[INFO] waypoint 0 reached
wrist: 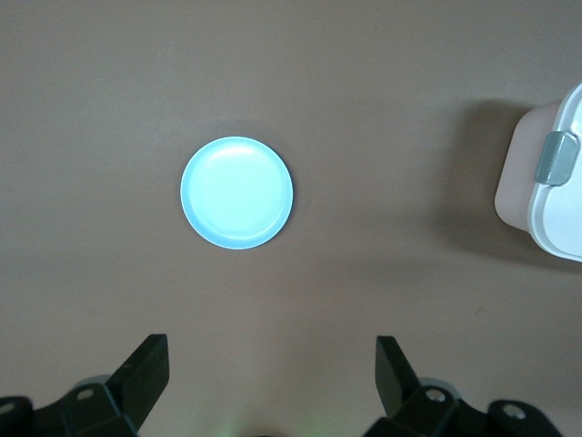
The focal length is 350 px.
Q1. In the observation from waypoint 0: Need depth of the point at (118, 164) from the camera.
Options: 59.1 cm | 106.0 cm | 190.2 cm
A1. 59.1 cm

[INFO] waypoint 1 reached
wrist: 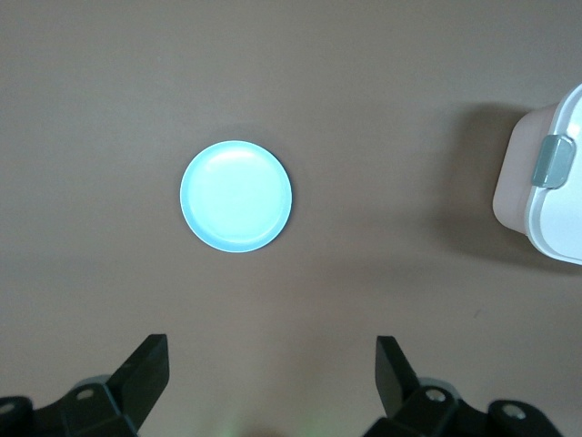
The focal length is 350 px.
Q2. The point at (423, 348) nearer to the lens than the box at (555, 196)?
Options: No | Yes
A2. No

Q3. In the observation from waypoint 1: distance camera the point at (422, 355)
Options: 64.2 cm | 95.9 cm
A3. 64.2 cm

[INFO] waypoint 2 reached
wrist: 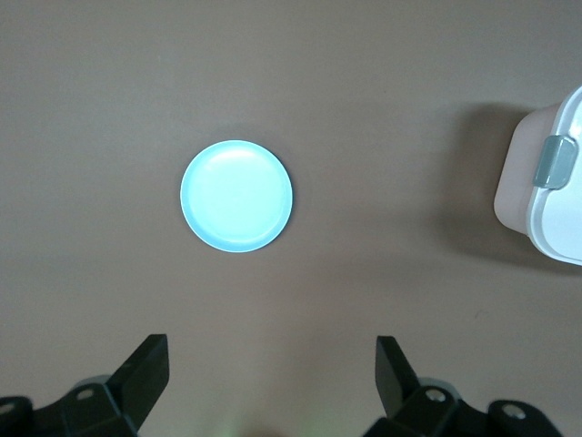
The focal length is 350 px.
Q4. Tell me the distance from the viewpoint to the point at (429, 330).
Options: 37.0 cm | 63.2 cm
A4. 63.2 cm

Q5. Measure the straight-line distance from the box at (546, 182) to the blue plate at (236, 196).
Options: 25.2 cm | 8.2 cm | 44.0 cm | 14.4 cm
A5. 44.0 cm

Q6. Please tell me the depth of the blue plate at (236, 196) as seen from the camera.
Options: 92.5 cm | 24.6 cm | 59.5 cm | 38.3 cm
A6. 59.5 cm

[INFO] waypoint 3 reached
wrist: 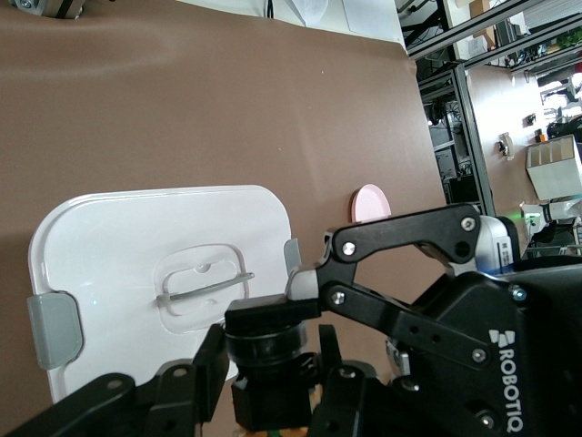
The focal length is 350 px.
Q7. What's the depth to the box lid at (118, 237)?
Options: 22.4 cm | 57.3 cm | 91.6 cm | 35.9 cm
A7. 35.9 cm

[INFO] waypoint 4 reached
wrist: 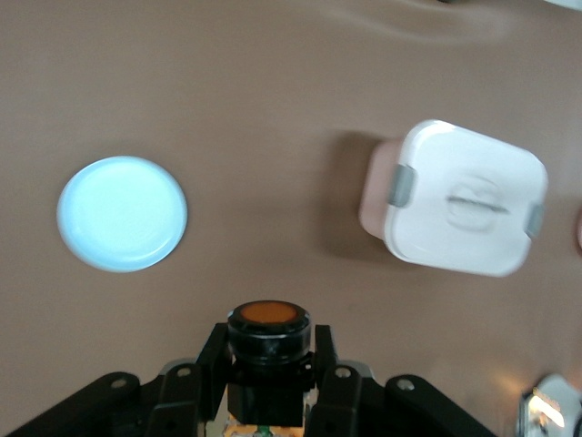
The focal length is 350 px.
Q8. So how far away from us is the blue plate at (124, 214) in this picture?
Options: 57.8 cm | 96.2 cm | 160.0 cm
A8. 57.8 cm

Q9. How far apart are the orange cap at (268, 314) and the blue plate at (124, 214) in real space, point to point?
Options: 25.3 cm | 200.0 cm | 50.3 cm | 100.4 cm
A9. 50.3 cm

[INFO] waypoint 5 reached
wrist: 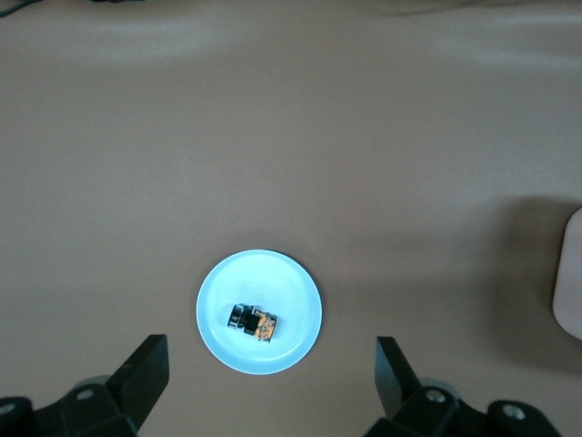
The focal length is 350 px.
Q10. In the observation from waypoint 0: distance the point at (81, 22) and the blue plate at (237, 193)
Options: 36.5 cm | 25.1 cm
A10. 36.5 cm

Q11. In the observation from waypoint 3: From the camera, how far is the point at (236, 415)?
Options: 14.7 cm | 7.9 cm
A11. 14.7 cm

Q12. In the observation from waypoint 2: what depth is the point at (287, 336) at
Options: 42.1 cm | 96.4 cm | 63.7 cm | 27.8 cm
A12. 63.7 cm

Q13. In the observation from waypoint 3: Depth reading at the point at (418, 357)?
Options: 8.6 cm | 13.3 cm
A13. 13.3 cm

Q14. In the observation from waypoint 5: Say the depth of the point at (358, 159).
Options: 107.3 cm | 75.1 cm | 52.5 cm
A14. 52.5 cm

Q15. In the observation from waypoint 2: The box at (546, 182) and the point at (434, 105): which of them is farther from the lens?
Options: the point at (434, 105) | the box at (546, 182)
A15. the point at (434, 105)

